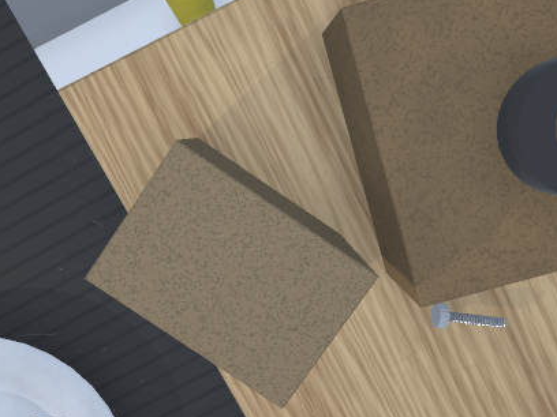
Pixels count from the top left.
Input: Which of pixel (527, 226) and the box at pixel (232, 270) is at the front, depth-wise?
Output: the box at pixel (232, 270)
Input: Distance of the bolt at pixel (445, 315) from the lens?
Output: around 0.311 metres
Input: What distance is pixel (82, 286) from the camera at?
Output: around 0.309 metres
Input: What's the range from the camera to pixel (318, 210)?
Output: around 0.311 metres
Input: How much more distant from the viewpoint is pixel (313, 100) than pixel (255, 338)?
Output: around 0.080 metres
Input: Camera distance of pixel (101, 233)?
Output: around 0.305 metres
